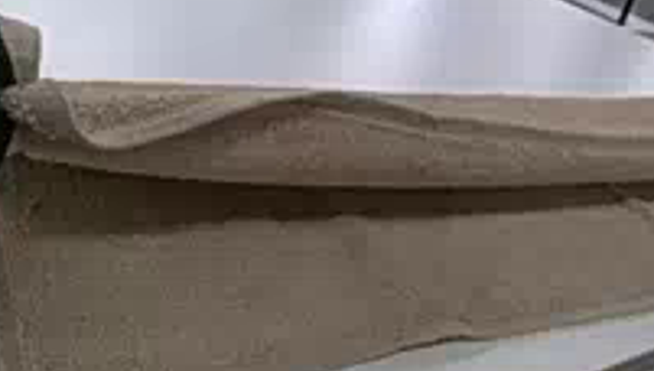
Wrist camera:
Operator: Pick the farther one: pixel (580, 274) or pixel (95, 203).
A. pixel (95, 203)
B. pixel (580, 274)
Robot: B
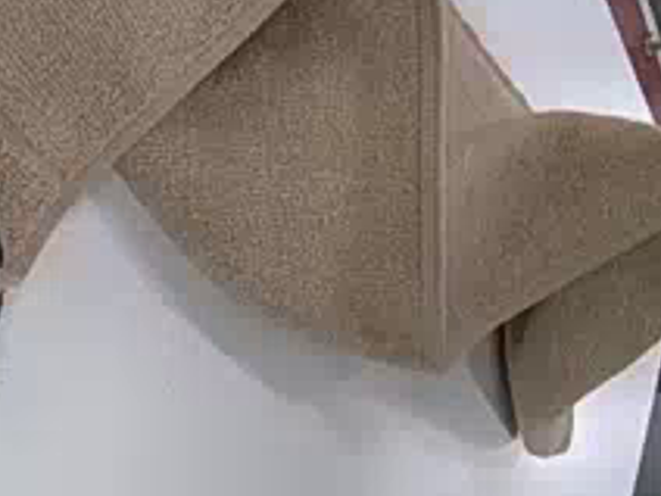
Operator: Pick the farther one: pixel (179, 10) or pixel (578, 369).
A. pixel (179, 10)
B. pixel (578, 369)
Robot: B
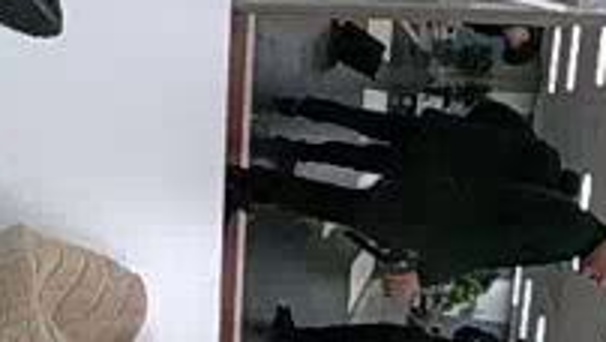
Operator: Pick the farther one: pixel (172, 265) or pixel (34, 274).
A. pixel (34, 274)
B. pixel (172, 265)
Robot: B
